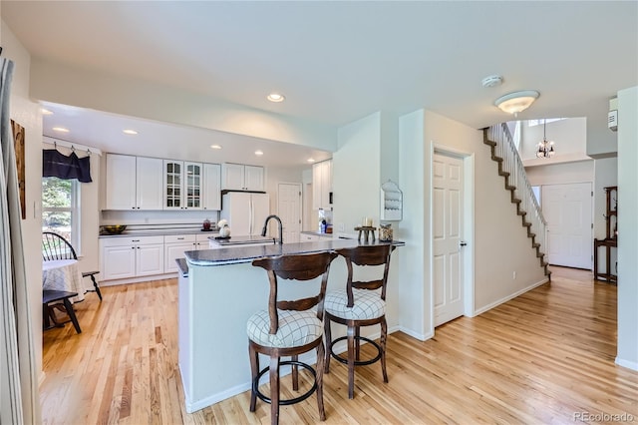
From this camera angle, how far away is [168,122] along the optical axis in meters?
2.38

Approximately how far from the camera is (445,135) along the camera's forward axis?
3.08 meters

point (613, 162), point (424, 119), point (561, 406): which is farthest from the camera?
point (613, 162)

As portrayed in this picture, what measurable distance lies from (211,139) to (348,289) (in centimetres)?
308

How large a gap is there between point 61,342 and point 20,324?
232cm

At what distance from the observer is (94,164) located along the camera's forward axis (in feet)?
14.9

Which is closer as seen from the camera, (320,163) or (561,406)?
(561,406)

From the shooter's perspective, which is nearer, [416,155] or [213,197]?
[416,155]

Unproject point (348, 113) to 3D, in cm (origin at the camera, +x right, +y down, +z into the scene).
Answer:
(32, -106, 294)

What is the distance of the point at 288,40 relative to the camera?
1.70 meters

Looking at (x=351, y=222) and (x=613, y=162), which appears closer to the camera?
(x=351, y=222)

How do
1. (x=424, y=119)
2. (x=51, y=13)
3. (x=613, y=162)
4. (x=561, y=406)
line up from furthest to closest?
(x=613, y=162), (x=424, y=119), (x=561, y=406), (x=51, y=13)

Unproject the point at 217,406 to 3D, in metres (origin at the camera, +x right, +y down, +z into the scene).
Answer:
(-0.69, 1.33, 1.88)

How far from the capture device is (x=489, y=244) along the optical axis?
370 centimetres

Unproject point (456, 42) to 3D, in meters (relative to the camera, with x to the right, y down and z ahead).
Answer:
(0.86, -1.06, 1.72)

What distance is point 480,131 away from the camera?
3.54 metres

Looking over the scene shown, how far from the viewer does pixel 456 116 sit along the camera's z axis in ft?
9.92

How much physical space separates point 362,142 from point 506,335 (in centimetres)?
260

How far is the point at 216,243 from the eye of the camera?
3.86 meters

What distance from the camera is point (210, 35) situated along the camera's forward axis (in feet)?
5.41

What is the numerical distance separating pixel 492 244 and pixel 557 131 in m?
4.86

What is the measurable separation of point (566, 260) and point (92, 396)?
8466mm

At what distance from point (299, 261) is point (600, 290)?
5556 mm
